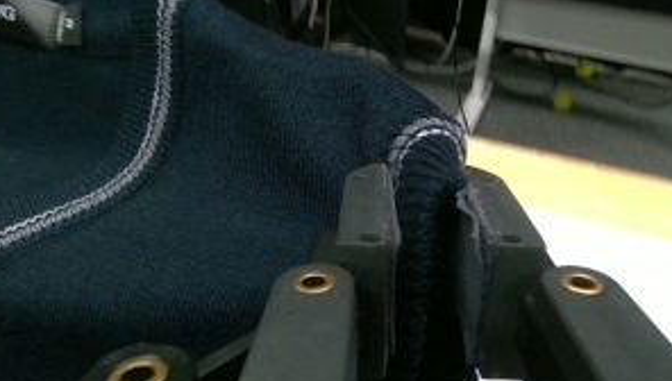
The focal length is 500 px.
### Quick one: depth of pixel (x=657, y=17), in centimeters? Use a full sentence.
The camera sees pixel (x=657, y=17) at a depth of 128.3 centimeters.

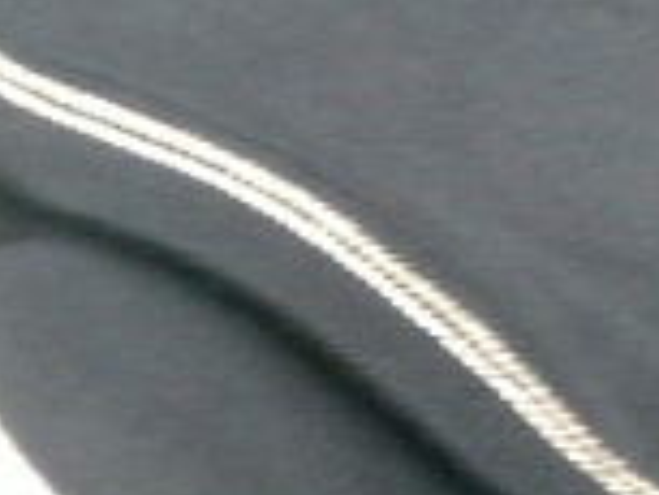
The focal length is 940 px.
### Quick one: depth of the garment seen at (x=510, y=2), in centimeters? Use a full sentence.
The camera sees the garment seen at (x=510, y=2) at a depth of 21.3 centimeters.

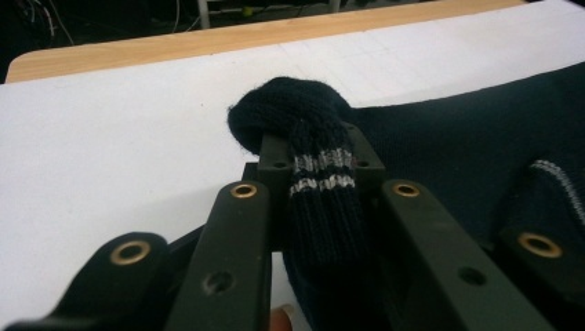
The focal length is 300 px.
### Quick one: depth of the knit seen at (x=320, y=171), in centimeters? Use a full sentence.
The camera sees the knit seen at (x=320, y=171) at a depth of 8.7 centimeters.

